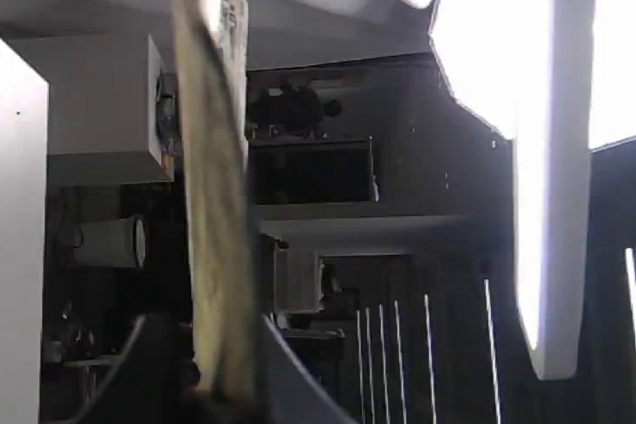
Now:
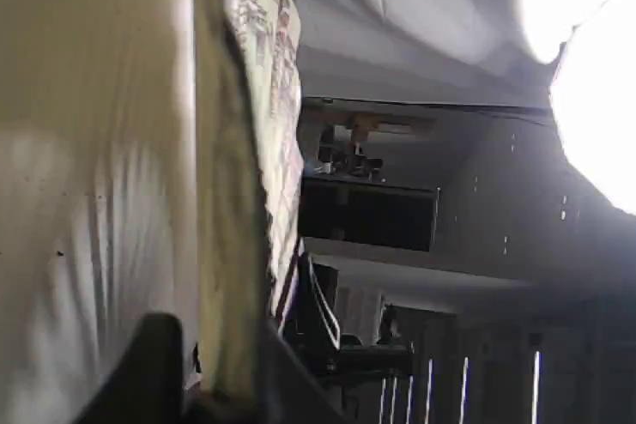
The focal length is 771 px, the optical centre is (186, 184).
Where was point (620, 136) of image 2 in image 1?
[503, 65]
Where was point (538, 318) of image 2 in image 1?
[484, 246]
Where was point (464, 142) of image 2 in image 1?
[389, 87]
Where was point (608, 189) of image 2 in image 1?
[502, 119]
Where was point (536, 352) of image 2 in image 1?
[485, 280]
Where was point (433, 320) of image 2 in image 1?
[387, 265]
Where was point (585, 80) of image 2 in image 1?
[463, 16]
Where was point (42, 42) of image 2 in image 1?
out of view
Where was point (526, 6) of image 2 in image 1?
out of view
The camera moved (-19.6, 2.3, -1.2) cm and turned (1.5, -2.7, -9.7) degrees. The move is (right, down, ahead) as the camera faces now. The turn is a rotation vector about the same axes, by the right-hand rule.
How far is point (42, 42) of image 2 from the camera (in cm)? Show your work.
Match in image 1: out of view, so can't triangulate
Estimated depth ≈ 23.8 cm
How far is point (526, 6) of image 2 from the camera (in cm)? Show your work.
Match in image 1: out of view, so can't triangulate
Estimated depth ≈ 237.7 cm
